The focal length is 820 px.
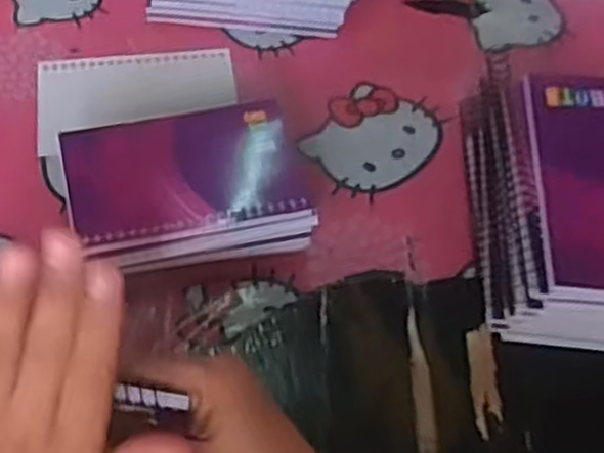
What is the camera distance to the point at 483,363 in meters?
0.469

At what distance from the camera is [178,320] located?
45.3 cm

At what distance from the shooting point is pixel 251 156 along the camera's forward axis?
0.476 meters

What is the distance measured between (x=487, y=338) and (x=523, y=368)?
0.90 inches

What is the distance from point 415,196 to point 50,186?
0.222 meters

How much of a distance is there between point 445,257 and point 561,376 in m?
0.086

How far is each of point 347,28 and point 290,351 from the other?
9.66 inches

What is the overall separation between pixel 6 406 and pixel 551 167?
11.55 inches

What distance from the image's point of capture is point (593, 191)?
1.460 ft

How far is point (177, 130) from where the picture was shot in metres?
0.474

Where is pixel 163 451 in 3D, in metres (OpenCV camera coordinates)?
(-0.057, 0.093, 0.333)

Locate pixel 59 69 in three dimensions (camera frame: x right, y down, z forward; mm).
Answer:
(-164, -107, 537)

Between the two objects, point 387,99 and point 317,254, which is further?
point 387,99

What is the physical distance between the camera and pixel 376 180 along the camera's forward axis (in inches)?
20.56

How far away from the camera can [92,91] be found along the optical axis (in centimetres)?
53.2

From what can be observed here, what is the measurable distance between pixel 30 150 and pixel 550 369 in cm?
32.4

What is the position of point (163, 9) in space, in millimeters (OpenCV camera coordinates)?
(-97, -152, 564)

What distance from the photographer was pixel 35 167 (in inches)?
19.44

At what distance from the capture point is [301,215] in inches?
18.31
